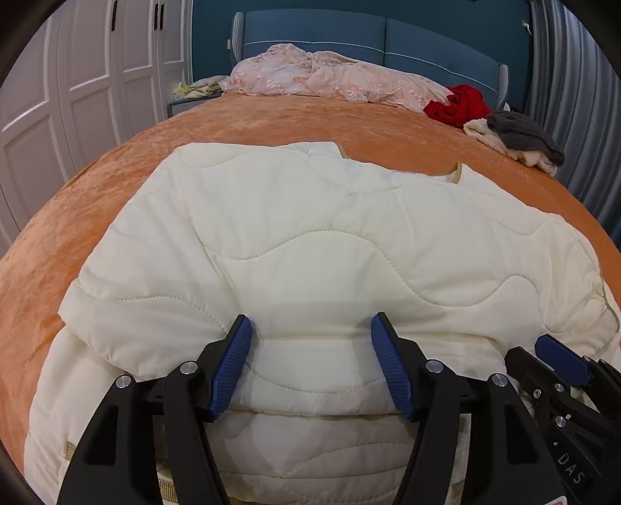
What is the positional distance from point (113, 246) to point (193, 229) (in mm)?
61

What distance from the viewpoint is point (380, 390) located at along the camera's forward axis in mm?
89

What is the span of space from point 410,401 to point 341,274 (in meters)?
0.072

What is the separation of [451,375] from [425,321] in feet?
0.158

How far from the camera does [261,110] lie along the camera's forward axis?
0.597 meters

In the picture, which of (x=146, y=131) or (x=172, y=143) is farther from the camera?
(x=146, y=131)

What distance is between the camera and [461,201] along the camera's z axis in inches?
5.59

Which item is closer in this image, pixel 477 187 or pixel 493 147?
pixel 477 187

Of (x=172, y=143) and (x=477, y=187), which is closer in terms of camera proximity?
(x=477, y=187)

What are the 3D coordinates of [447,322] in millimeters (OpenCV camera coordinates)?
(69, 32, 107)

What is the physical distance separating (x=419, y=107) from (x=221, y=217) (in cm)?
116.0

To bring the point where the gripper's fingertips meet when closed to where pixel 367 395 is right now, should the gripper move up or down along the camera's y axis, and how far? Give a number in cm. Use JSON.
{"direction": "down", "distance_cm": 2.2}

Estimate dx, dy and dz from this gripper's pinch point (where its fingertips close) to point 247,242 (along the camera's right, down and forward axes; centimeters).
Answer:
(-3.6, -4.5, 0.1)

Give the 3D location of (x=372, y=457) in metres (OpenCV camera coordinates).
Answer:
(0.024, 0.077, 0.068)

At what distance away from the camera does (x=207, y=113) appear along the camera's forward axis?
576 millimetres

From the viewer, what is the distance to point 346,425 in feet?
0.263

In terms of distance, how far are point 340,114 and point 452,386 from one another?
69.4 centimetres

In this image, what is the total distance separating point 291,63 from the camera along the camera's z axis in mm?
872

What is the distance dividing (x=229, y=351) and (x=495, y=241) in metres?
0.161

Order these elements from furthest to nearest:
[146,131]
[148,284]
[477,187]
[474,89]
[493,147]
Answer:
[474,89], [493,147], [146,131], [477,187], [148,284]

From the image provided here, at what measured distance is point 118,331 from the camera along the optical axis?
88 mm

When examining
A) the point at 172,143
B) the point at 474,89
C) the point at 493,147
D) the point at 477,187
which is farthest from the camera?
the point at 474,89

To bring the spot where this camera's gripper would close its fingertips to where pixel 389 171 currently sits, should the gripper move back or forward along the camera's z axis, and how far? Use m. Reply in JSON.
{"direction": "forward", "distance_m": 0.035}

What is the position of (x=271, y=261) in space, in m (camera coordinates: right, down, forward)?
(-0.022, 0.001, 0.126)

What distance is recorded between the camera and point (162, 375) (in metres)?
0.083

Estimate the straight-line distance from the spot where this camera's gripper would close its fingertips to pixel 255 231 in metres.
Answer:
0.060

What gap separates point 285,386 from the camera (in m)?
0.091
